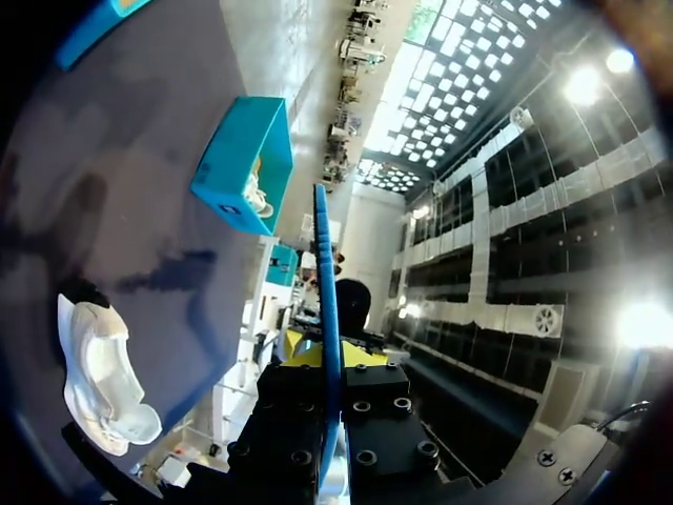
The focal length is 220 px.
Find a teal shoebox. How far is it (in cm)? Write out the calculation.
Location: (284, 262)
Edges: (279, 284), (287, 247)
Span in pixels = sqrt((287 - 279)^2 + (284 - 247)^2) = 38 px
Real span ≈ 28.4 cm
Distance from the camera = focal length * real span / span in pixels = 220 * 28.4 / 38 = 164.4 cm
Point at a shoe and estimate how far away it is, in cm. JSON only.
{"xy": [256, 197], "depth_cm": 58.2}
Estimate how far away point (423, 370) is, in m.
5.251
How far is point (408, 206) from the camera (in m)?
8.428
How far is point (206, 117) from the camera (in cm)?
35.9
